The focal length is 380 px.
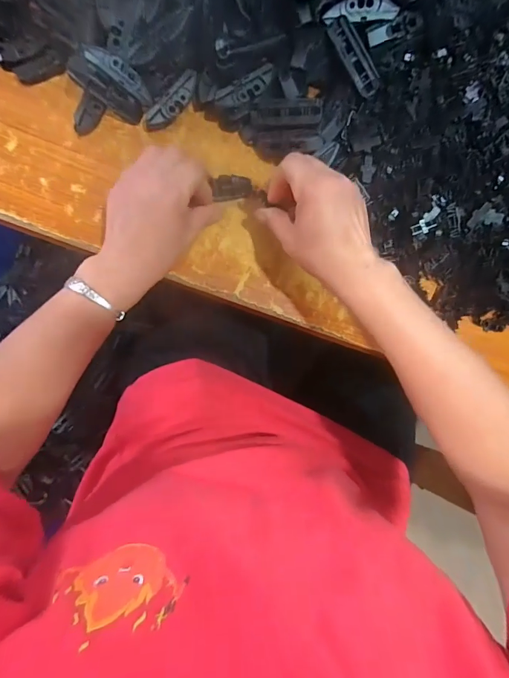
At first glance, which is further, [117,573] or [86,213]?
[86,213]

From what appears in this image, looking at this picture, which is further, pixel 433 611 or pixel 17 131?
pixel 17 131

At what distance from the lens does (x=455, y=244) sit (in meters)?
0.40

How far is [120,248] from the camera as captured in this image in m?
0.32

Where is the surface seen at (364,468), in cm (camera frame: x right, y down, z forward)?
(14.2, 16.6, 48.6)

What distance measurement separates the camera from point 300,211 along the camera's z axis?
1.041 feet

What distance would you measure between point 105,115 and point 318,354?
0.51 meters

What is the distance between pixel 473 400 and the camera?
28.7cm

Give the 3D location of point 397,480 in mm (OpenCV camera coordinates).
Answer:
(190, 188, 503)

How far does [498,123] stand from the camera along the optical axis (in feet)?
1.21

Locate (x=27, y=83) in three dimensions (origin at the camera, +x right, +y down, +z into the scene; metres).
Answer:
(-0.225, -0.253, 0.375)

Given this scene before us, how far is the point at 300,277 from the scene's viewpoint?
1.320 ft

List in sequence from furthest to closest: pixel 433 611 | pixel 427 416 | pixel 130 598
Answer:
pixel 427 416 > pixel 433 611 > pixel 130 598

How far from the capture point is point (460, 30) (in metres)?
0.41

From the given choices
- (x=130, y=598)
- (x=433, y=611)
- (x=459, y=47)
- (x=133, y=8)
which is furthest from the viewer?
(x=459, y=47)

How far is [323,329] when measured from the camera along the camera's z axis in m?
0.40

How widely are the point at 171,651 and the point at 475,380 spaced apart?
26.2 cm

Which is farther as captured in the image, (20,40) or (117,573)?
(20,40)

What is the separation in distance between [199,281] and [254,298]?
0.06 metres

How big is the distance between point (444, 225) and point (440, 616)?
1.115 feet

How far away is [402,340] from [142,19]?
15.26 inches

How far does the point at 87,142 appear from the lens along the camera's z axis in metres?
0.38

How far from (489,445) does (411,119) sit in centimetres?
31.3
